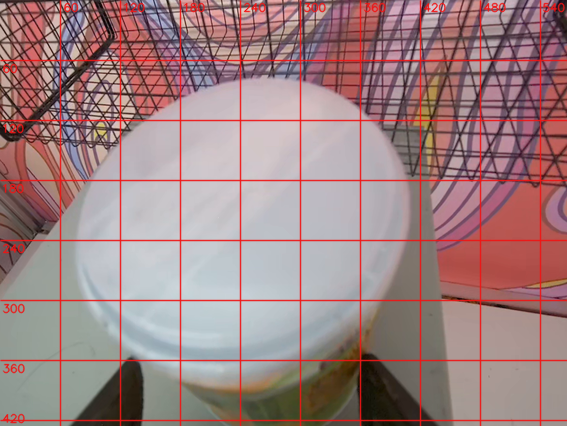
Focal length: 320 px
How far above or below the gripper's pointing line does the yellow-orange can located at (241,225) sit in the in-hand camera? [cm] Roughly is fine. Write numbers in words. five centimetres up
